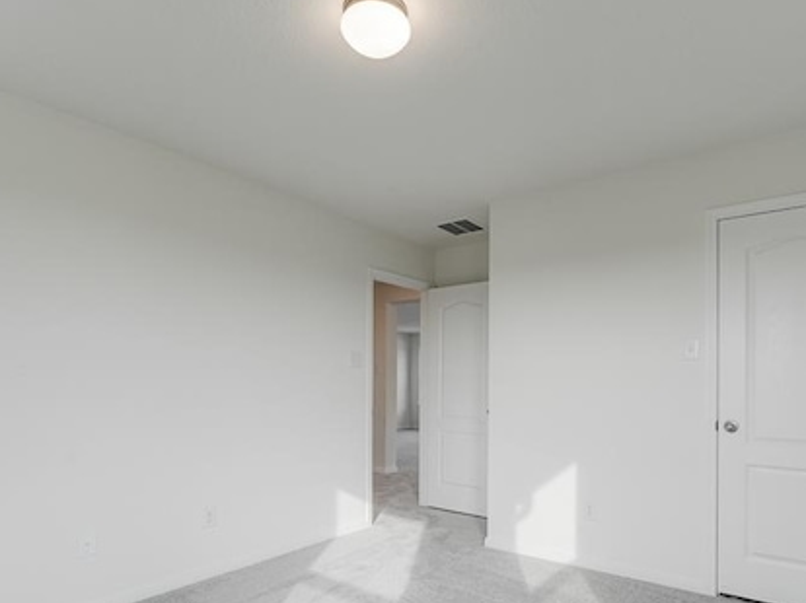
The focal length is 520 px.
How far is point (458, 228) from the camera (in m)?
4.297
